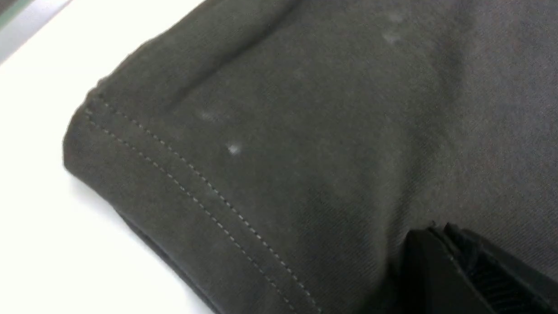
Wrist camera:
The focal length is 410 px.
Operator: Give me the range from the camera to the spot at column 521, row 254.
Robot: 11.7 centimeters
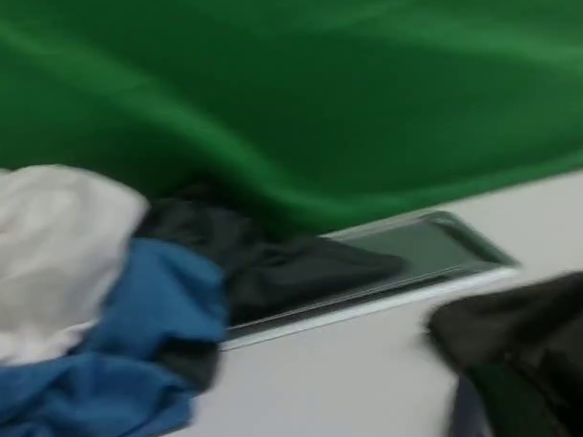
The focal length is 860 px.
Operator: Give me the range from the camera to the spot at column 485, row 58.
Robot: 70.6 centimeters
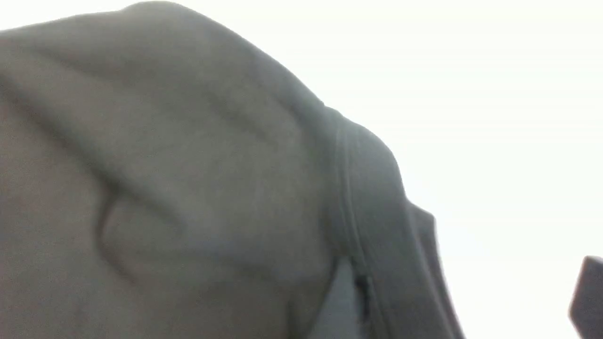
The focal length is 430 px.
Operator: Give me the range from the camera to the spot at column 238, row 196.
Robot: 14.9 centimeters
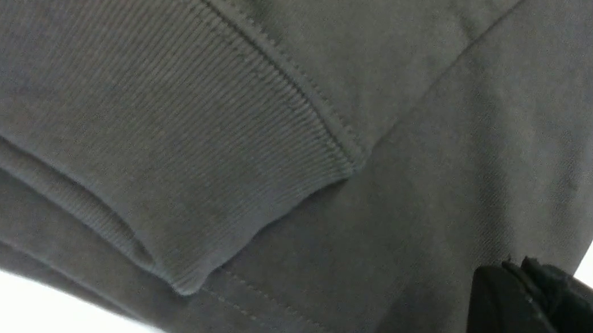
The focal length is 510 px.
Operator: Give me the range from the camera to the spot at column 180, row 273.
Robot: 12.9 centimeters
